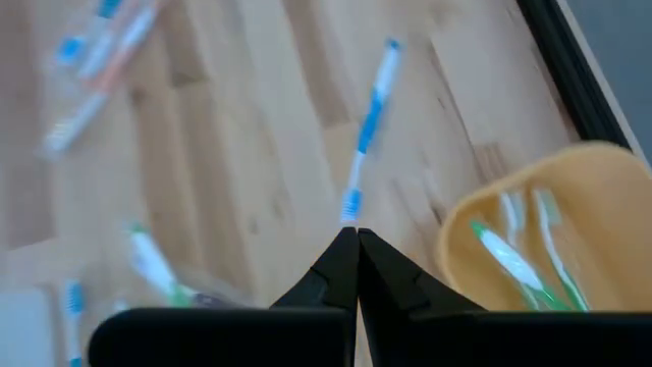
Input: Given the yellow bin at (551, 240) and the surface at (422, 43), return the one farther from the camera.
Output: surface at (422, 43)
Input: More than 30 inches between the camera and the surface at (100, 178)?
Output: No.
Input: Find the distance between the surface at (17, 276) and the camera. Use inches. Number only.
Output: 11.8
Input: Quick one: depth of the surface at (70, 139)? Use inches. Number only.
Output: 12.8
